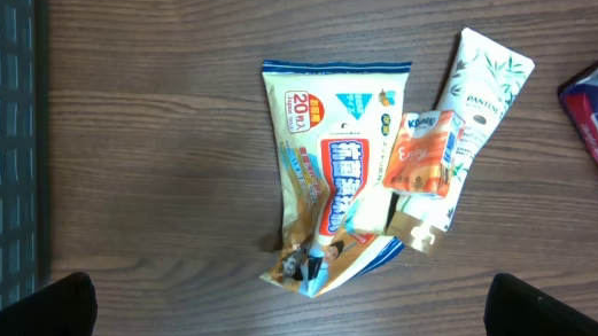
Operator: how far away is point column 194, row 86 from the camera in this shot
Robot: Approximately 0.354 m
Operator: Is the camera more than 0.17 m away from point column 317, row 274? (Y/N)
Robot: Y
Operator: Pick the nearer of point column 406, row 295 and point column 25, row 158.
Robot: Point column 25, row 158
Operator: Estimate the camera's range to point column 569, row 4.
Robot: Approximately 0.373 m
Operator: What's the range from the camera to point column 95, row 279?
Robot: Approximately 0.359 m
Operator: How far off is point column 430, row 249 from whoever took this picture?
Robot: Approximately 0.344 m
